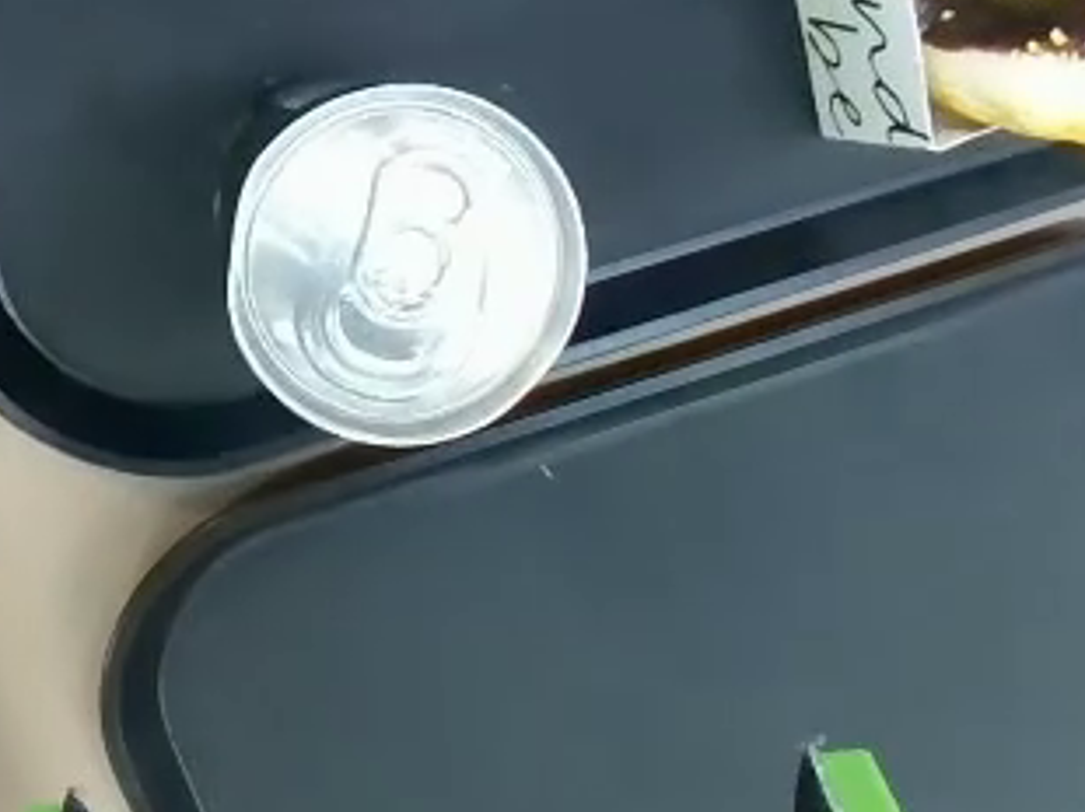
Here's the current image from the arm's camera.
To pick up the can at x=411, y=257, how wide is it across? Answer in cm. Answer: 5.1 cm
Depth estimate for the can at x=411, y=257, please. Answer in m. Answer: 0.175 m
